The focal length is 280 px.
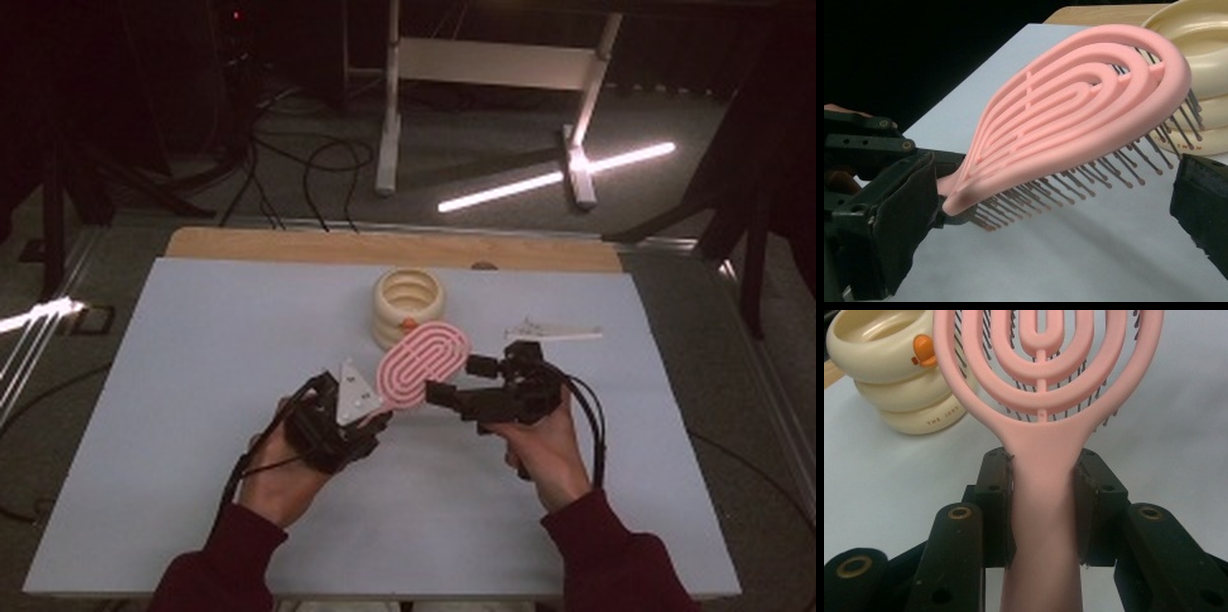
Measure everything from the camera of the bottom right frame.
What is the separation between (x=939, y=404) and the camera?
0.782 ft

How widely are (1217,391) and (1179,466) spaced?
3.60 inches

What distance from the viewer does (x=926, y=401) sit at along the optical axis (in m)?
0.226

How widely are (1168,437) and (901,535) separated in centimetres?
23.1

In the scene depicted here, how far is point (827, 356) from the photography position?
143.0 cm

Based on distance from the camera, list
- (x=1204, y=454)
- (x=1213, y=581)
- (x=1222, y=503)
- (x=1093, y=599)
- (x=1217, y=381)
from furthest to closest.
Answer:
1. (x=1217, y=381)
2. (x=1204, y=454)
3. (x=1222, y=503)
4. (x=1093, y=599)
5. (x=1213, y=581)

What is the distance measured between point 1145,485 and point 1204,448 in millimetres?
59

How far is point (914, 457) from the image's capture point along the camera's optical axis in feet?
0.824

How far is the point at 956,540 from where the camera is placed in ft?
0.199

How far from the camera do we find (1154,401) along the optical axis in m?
0.254

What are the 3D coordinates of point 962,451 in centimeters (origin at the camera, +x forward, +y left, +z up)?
(24.9, 5.9, 0.9)

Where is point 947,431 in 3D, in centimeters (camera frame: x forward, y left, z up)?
(26.4, 7.7, 2.9)

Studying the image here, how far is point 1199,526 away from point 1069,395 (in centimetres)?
17.0

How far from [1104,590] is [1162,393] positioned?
182 mm

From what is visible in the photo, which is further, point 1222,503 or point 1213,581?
point 1222,503

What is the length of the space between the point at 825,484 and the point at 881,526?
82 mm

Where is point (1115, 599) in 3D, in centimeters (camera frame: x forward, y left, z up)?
(17.4, -5.6, -8.8)

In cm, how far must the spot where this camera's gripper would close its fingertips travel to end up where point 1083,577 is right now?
10.4

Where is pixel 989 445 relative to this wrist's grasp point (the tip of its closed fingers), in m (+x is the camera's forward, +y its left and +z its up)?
(0.134, 0.038, 0.022)

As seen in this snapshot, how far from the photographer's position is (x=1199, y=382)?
0.260 m

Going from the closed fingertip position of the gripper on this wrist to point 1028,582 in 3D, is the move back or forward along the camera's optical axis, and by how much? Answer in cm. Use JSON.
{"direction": "back", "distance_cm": 3.9}

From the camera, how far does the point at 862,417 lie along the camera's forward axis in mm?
288

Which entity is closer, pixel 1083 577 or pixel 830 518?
pixel 1083 577

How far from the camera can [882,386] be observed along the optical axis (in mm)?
211

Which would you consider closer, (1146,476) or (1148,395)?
(1146,476)

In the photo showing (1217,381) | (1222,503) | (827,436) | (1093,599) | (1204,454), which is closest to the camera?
(1093,599)

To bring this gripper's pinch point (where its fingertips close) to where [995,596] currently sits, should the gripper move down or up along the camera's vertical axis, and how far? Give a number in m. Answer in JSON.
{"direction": "down", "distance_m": 0.083}
